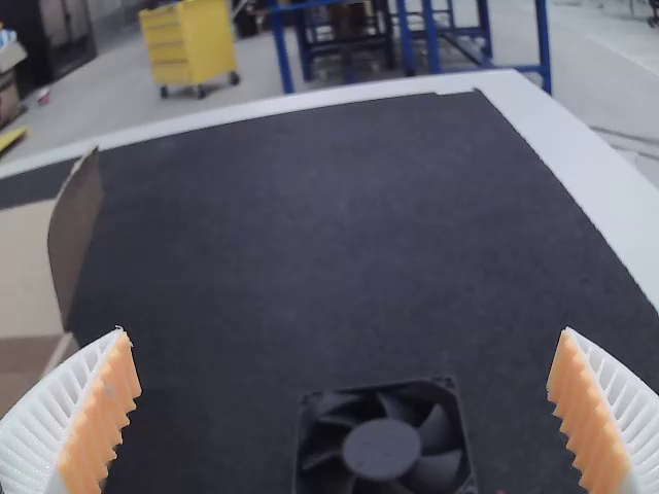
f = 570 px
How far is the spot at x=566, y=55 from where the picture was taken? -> 3709mm
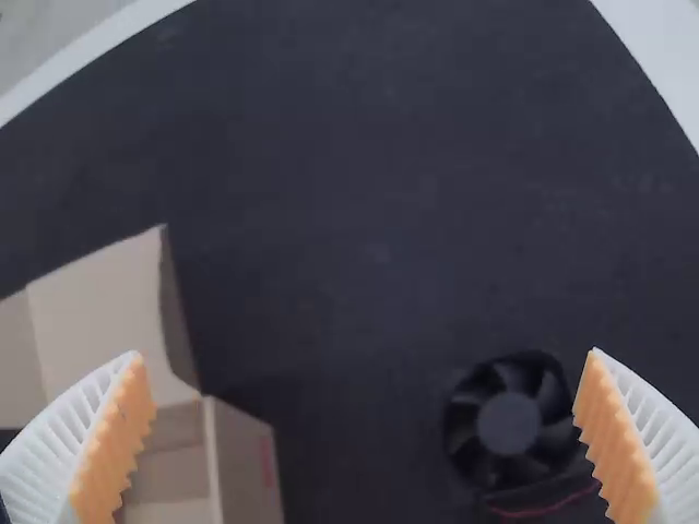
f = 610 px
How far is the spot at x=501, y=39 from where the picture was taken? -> 572mm
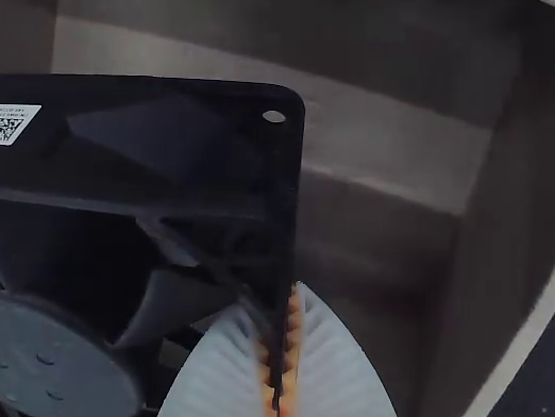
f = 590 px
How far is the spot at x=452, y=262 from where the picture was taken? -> 190mm
